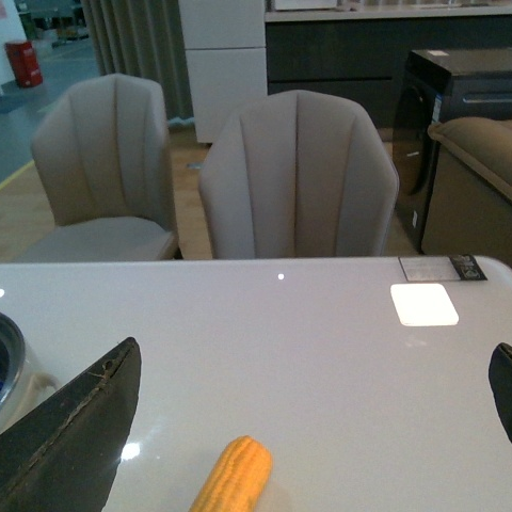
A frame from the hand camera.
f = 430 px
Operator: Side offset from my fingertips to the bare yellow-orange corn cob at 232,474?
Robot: 5.1 centimetres to the left
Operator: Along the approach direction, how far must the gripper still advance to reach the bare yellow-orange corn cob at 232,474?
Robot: 15.3 centimetres
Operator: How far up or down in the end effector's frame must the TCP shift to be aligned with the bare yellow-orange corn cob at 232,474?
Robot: 28.0 centimetres down
